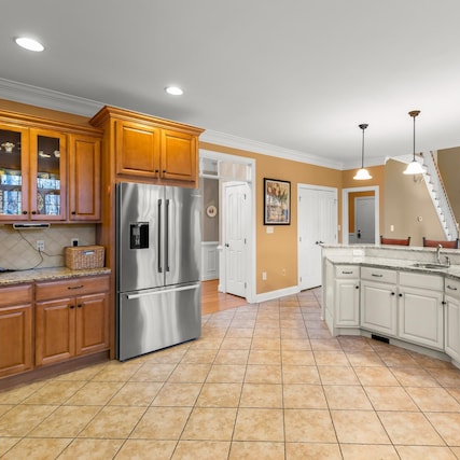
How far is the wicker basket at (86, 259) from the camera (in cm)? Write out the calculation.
Edges: (63, 258), (105, 256)
Physical size ≈ 40.4 cm
Size in the image = √((105 − 63)² + (258 − 256)²) = 42 px
Focal length ≈ 310 px
Depth = focal length × physical size ÷ size in the image = 310 × 40.4 ÷ 42 = 298.2 cm
